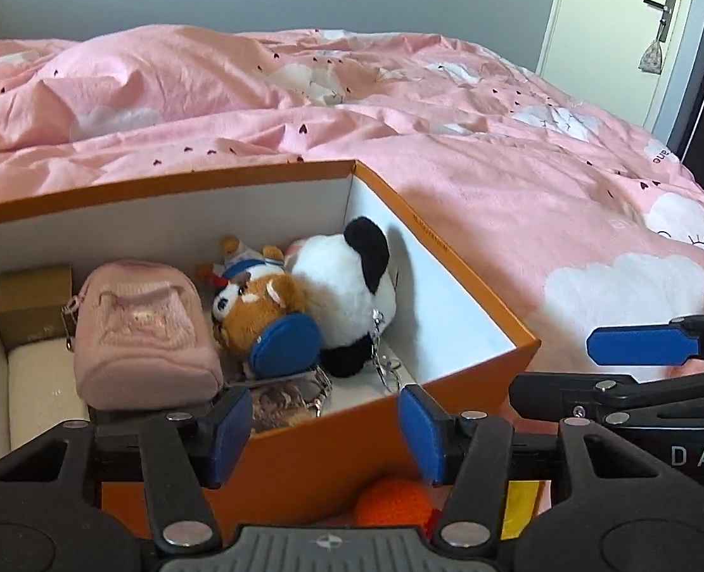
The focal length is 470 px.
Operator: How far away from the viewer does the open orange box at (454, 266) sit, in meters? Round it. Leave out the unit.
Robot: 0.29
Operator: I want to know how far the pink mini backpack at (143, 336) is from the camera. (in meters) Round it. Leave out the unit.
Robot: 0.26
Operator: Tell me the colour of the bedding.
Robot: The bedding is mainly pink, with white cloud shapes on it.
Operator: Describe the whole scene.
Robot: An open orange box with a white interior rests on a bed with pink, cloud-patterned bedding. Inside it are a small pink backpack, a black-and-white plush, a brown plush and a small brown box. Black gripper parts with blue tips reach in from the bottom and right, and a pale door is visible in the background.
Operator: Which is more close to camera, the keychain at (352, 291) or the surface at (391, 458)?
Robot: surface at (391, 458)
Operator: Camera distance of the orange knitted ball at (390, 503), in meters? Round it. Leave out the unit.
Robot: 0.23
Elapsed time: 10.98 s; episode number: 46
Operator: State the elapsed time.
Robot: 10.98 s
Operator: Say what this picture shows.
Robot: An open orange box holding plush toys and a small pink backpack sits on a bed, with black and blue gripper jaws in the foreground.
